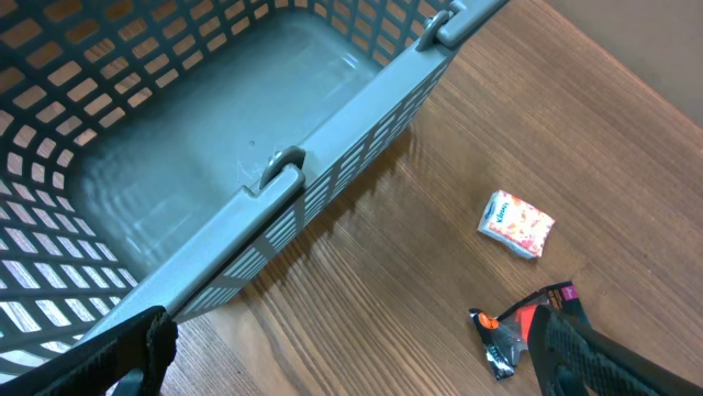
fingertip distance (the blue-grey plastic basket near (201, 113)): 0.385 metres
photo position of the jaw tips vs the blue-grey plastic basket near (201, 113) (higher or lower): lower
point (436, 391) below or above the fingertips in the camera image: below
